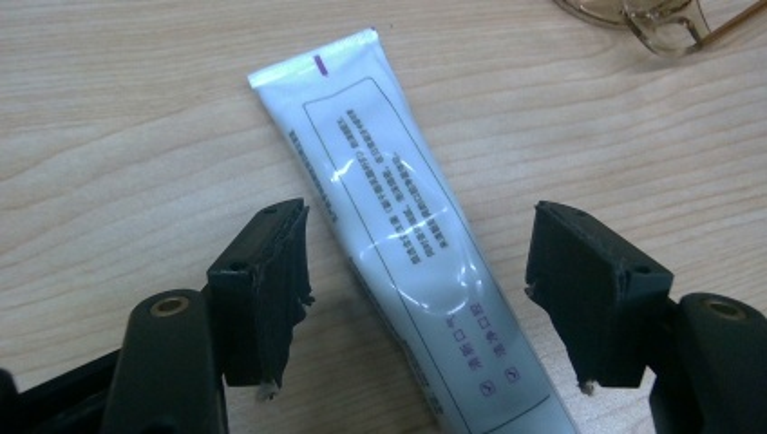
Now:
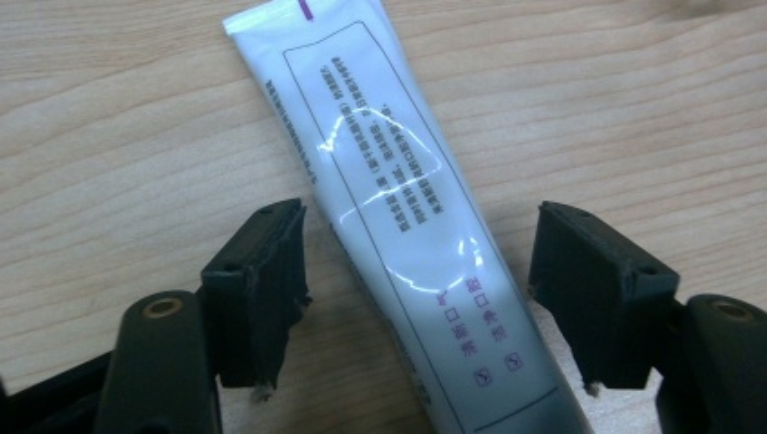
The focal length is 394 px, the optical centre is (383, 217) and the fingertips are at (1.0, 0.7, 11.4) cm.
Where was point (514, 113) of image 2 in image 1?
[504, 154]
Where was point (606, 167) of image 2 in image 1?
[585, 201]
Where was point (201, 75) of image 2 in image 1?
[227, 122]
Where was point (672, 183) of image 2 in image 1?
[640, 215]
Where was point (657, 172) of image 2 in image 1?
[628, 206]
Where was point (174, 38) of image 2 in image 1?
[201, 89]
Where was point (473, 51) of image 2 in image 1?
[466, 100]
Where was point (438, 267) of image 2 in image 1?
[446, 295]
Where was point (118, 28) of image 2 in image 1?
[150, 80]
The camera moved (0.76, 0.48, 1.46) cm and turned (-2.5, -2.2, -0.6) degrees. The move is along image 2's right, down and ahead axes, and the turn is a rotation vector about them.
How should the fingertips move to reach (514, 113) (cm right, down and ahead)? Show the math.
Match in image 1: (504, 154)
Lens distortion: small
With the camera's turn undone = (504, 154) rotated by (2.5, 2.2, 0.6) degrees = (523, 137)
Shift in y = 137 - 113 = 24 px
Pixels from centre = 137 - 217 = -80 px
Depth = (focal length * move down - pixels from centre * move ahead) / shift = (394 * 0.48 - (-80) * 1.46) / 24 = (189.12 - (-116.8)) / 24 = 305.92 / 24 = 12.7 cm
Right of the camera = (x - centre x) * depth / focal length = (514 - 383) * 12.7 / 394 = 4.2 cm
Down from the camera = (y - centre y) * depth / focal length = (113 - 217) * 12.7 / 394 = -3.4 cm
Offset = (right, down, depth) - fingertips = (4.2, -3.4, 12.7) - (1.0, 0.7, 11.4) = (3.2, -4.1, 1.3) cm
Is that point where the fingertips would close? no
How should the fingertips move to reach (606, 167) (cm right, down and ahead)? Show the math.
Match in image 1: (585, 201)
Lens distortion: small, but the point shifts too little to triangulate reliably
Depth by eye: about 11.9 cm
Right of the camera = (x - centre x) * depth / focal length = (606 - 383) * 11.9 / 394 = 6.7 cm
Down from the camera = (y - centre y) * depth / focal length = (167 - 217) * 11.9 / 394 = -1.5 cm
Offset = (right, down, depth) - fingertips = (6.7, -1.5, 11.9) - (1.0, 0.7, 11.4) = (5.7, -2.2, 0.5) cm
Is that point where the fingertips would close? no
